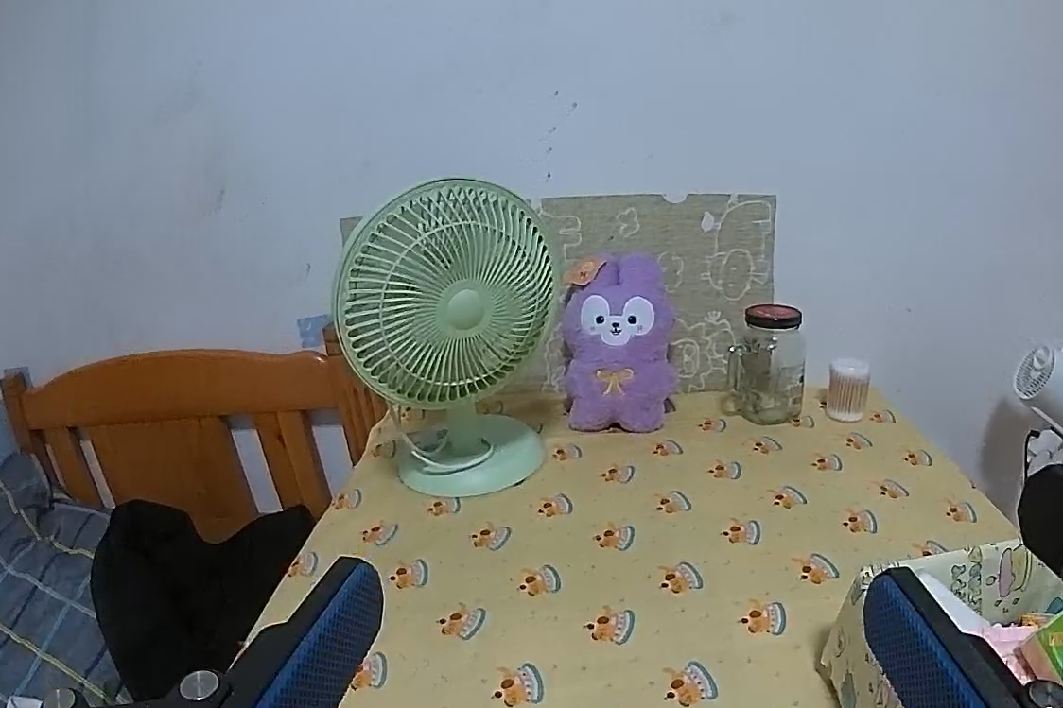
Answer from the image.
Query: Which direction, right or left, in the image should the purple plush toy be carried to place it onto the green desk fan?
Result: left
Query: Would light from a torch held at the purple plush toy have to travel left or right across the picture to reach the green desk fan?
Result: left
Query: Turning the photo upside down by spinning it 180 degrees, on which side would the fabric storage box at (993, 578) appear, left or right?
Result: left
